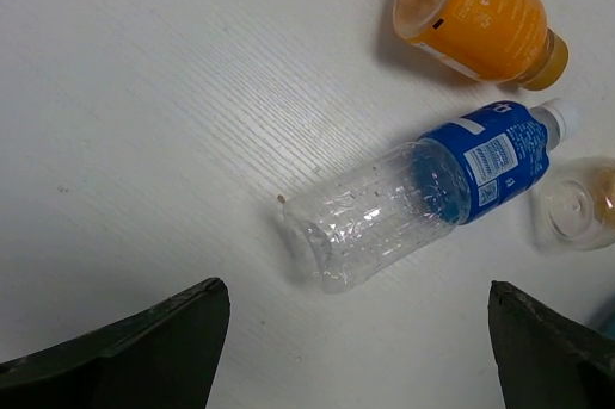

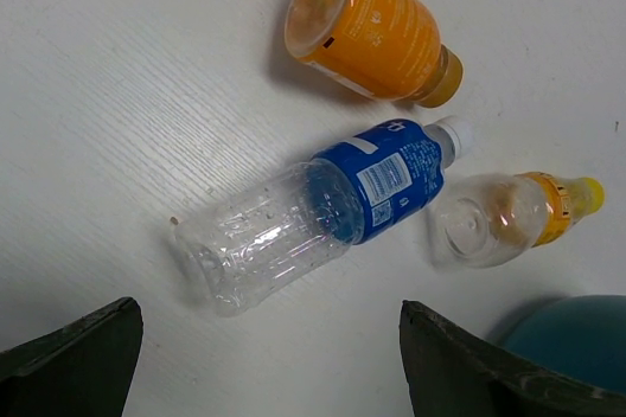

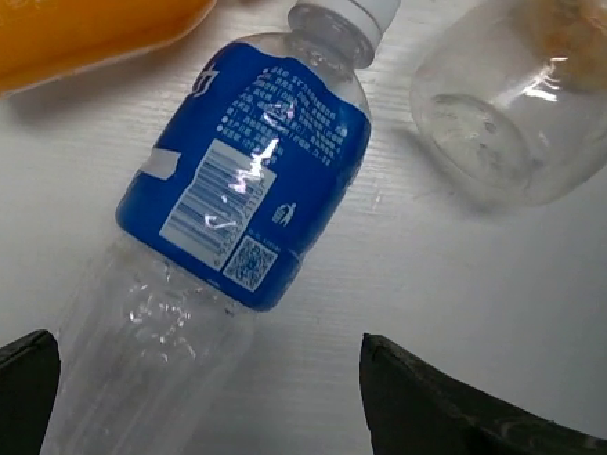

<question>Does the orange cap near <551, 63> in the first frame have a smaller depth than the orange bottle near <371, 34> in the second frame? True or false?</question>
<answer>false</answer>
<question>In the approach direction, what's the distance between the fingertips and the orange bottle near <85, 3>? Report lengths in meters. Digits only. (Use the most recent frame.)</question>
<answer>0.076</answer>
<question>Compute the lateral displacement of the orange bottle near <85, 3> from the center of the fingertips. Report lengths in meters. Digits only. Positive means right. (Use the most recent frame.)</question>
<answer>-0.035</answer>
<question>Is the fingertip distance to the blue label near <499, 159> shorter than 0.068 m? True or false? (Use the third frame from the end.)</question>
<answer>false</answer>
